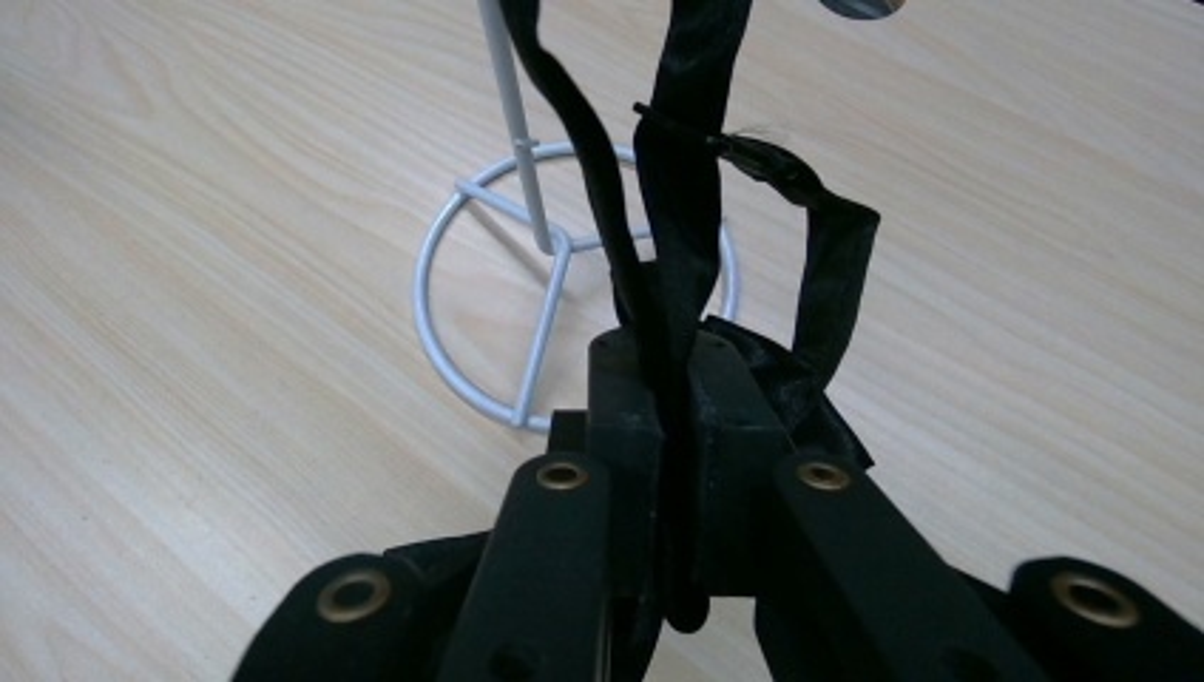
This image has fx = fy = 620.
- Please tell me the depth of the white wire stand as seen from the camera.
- roughly 277 mm
